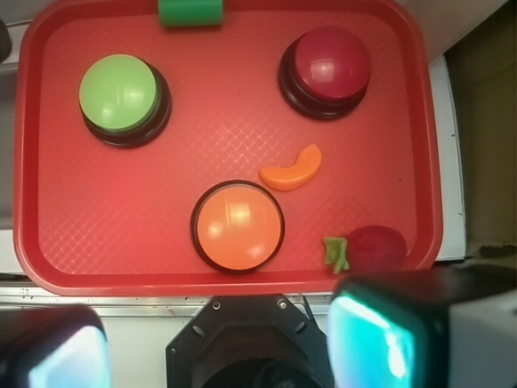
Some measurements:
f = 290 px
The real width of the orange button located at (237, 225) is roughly 3.1 in.
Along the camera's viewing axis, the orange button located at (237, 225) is 9.5 in out.
